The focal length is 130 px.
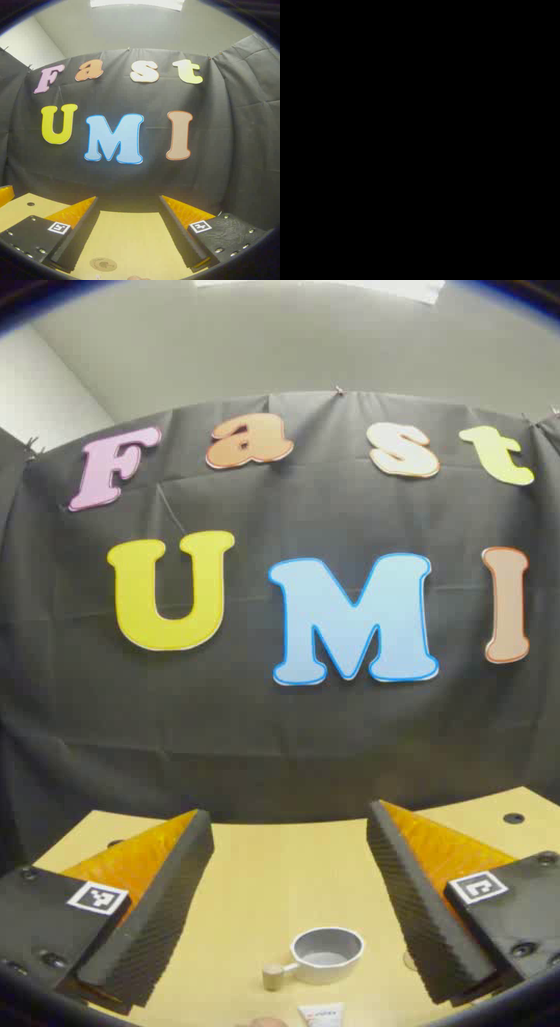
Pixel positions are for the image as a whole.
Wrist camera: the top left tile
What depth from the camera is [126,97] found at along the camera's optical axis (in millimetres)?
650

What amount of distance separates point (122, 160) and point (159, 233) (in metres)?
0.419

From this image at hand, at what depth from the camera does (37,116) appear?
66.0 centimetres

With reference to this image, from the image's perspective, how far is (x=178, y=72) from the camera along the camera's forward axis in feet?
2.258

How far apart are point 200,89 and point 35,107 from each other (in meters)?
1.107

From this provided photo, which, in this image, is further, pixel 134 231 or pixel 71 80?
pixel 71 80

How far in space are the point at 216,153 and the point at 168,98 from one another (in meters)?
0.403

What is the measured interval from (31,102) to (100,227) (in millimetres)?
1057

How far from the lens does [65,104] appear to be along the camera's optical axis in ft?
2.201

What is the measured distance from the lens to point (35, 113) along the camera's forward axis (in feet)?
2.176

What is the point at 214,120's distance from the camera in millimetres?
603

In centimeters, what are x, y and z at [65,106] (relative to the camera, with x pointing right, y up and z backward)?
(-44.6, 24.5, -66.7)

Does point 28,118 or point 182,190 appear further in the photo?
point 28,118

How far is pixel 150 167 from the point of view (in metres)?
0.583

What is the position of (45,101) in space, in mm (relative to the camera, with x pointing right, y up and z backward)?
(-637, 326, -675)

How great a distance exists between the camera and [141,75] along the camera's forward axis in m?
0.686

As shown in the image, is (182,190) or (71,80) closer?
(182,190)
